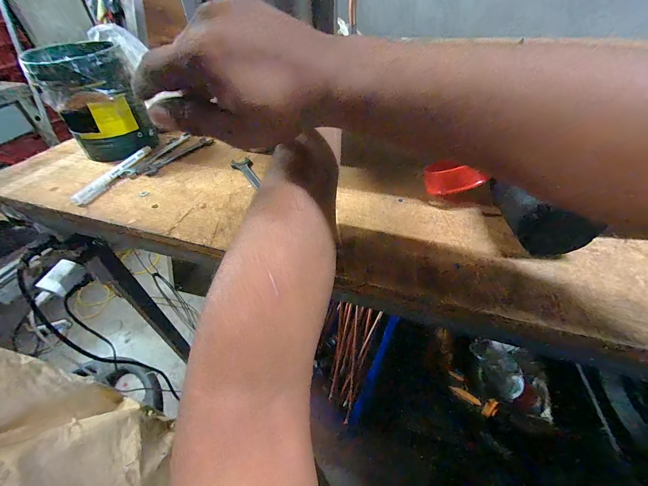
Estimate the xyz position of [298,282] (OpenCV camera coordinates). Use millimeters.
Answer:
(-17, 28, 193)

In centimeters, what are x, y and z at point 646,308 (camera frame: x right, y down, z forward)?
(24.5, 5.0, 21.2)

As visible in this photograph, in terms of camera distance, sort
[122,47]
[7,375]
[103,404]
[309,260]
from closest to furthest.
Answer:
1. [309,260]
2. [122,47]
3. [7,375]
4. [103,404]

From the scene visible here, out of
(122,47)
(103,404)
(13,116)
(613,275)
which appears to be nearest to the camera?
(613,275)

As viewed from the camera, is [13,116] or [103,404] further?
[13,116]

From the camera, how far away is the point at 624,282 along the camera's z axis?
0.230 m

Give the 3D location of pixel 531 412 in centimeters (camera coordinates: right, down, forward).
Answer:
(46.9, 38.4, 63.2)

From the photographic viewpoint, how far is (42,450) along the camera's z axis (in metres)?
0.523

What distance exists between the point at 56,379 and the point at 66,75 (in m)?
0.679

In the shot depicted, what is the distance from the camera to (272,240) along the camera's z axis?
0.188 metres

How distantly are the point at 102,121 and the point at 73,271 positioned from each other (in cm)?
27.0

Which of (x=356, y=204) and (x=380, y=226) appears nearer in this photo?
(x=380, y=226)

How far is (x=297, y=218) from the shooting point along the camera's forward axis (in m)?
0.202

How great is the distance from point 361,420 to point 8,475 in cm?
63.8

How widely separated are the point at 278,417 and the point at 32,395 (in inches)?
30.58

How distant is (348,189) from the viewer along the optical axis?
340mm

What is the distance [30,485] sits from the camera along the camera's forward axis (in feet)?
1.631

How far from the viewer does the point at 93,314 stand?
104.9cm

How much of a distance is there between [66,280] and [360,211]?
50.3 cm

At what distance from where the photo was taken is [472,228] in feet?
0.926

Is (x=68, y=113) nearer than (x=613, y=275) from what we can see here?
No

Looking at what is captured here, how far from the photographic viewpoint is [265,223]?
19.7 cm

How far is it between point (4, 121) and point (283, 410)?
1547 millimetres
